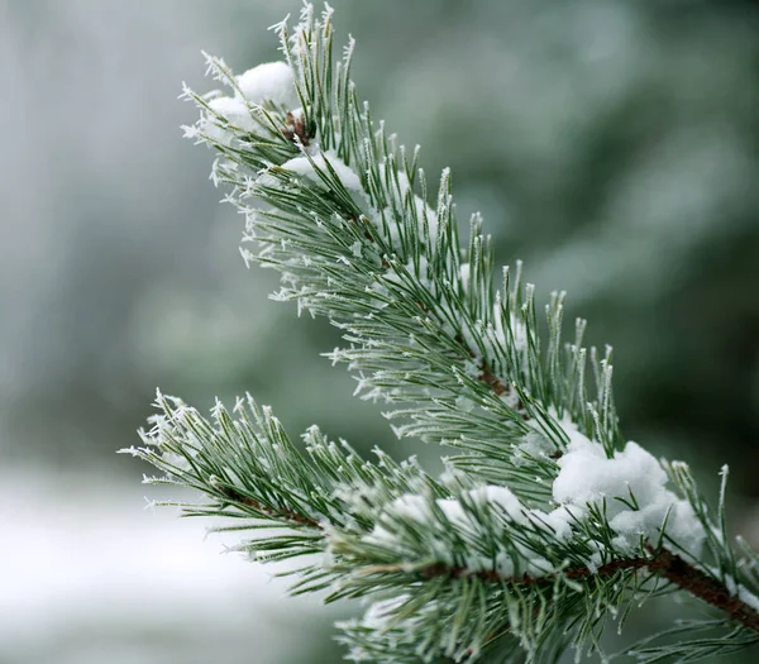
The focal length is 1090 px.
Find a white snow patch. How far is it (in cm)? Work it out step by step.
Position in the image: (620, 488)
Edge pixels: (564, 454), (702, 541)
Apparent size = √((702 − 564)² + (541 − 454)²) = 163 px
Real size ≈ 6.2 cm
Distance = focal length × real size ÷ apparent size = 1090 × 6.2 ÷ 163 = 41.5 cm
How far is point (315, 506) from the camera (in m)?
0.408
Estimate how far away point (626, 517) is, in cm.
41.0
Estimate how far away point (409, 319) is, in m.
0.450
